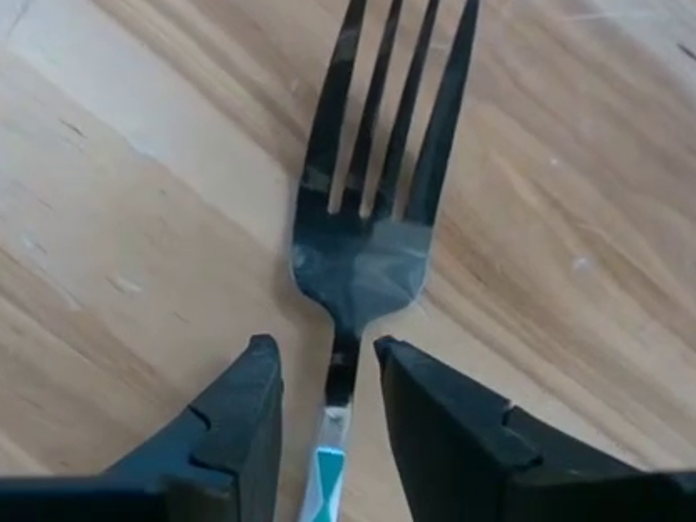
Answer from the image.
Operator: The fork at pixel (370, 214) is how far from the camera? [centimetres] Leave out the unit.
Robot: 10.6
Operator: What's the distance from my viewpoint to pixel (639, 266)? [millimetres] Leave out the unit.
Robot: 118
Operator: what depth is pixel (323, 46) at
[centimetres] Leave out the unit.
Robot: 10.5
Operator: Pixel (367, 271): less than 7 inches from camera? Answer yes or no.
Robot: yes
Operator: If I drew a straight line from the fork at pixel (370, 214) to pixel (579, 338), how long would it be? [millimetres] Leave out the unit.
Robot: 52
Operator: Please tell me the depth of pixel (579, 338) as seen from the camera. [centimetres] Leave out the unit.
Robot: 12.0
